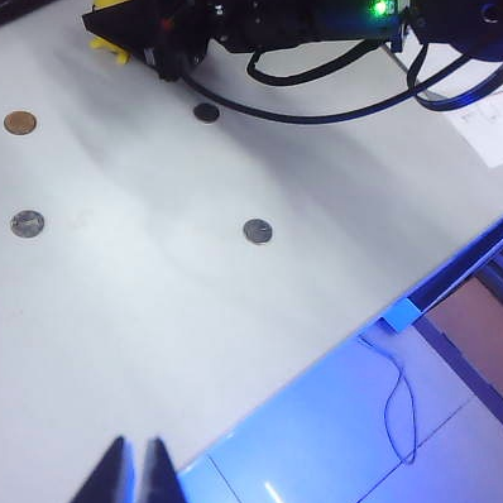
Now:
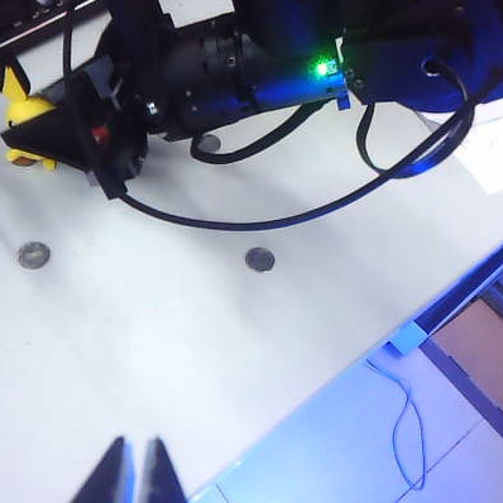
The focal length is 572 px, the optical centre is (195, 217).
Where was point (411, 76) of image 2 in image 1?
moved
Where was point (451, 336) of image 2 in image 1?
[445, 314]
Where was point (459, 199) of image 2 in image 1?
[459, 173]
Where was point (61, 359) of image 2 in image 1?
[55, 328]
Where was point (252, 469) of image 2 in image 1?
[245, 442]
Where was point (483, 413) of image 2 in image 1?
[474, 390]
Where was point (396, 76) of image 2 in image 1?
moved
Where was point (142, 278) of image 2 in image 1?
[138, 248]
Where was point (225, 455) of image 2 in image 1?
[220, 425]
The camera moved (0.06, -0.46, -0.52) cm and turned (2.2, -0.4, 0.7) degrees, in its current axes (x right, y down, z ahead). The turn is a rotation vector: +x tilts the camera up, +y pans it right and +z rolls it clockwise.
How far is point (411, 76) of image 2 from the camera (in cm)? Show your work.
Same point in image 1: it moved, so can't triangulate
Depth by eye ≈ 25.2 cm
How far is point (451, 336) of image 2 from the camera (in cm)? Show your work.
Same point in image 1: (445, 314)
Lens distortion: small
Corrected for the turn = (445, 314) rotated by (-2.2, 0.4, -0.7) degrees = (453, 334)
Parallax in x = 453 - 451 = 2 px, too small to triangulate
Depth by eye ≈ 109.8 cm
